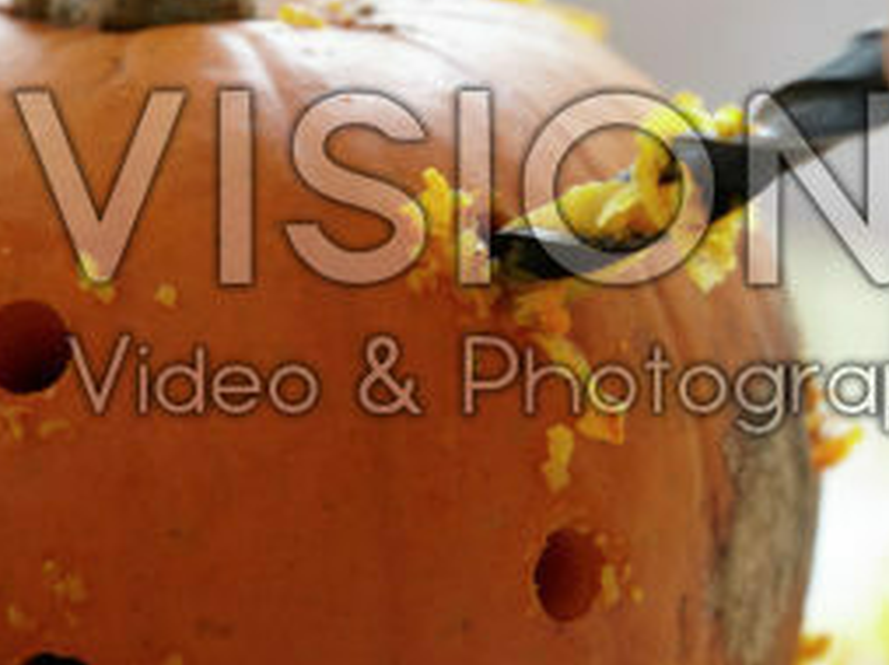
Depth of the drill bit from the viewer in mm? Roughly is fine. Just the number. 546
Planning a pinch grasp on the drill bit: how wide is it in mm? Roughly is fine. Just the number. 11
